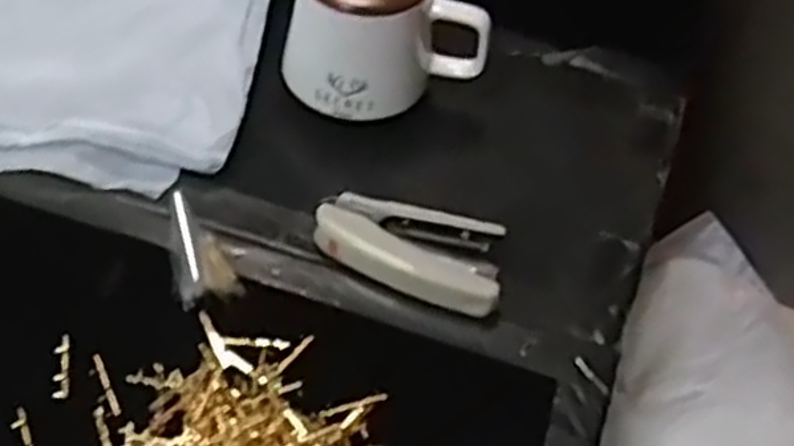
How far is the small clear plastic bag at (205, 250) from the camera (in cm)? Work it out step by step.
Opposite edges: (172, 190), (217, 297)
Actual span ≈ 6.0 cm
Span in pixels = sqrt((217 - 172)^2 + (297 - 190)^2) = 116 px
Focal length ≈ 940 px
Distance = focal length * actual span / span in pixels = 940 * 6.0 / 116 = 48.6 cm
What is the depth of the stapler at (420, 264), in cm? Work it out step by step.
Opposite edges: (313, 239), (497, 282)
Actual span ≈ 10.3 cm
Span in pixels = sqrt((497 - 313)^2 + (282 - 239)^2) = 189 px
Distance = focal length * actual span / span in pixels = 940 * 10.3 / 189 = 51.2 cm
